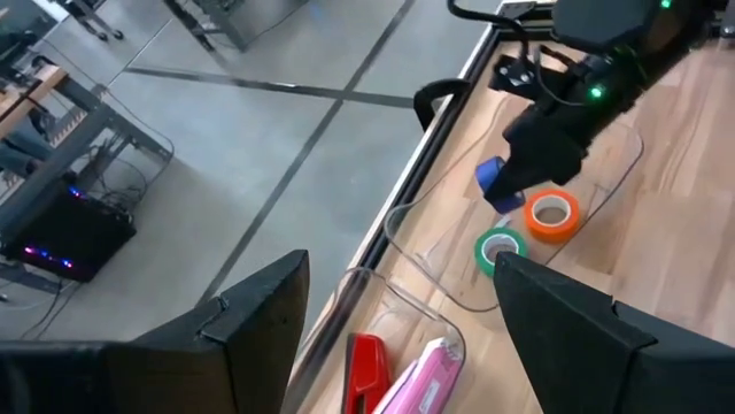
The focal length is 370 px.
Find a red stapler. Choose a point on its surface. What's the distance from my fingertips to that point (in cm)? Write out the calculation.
Where the fingertips would meet: at (404, 275), depth ≈ 11.0 cm
Red stapler: at (365, 363), depth ≈ 42.5 cm
Ahead = object depth - fingertip depth = 42.5 - 11.0 = 31.5 cm
Right of the fingertips ≈ -1.5 cm
Down from the fingertips ≈ 15.7 cm
Straight-line distance = √(ahead² + right² + down²) = √(31.5² + (-1.5)² + 15.7²) = 35.2 cm
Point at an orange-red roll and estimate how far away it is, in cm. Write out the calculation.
Location: (555, 234)
Edges: (551, 190), (551, 243)
Apparent span = 243 - 190 = 53 px
Actual span ≈ 6.4 cm
Distance = focal length × actual span / apparent span = 370 × 6.4 / 53 = 44.7 cm
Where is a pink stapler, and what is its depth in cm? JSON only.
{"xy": [419, 392], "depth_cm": 35.5}
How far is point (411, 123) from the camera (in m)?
1.918
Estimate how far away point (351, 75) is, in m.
2.394
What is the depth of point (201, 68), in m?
3.510
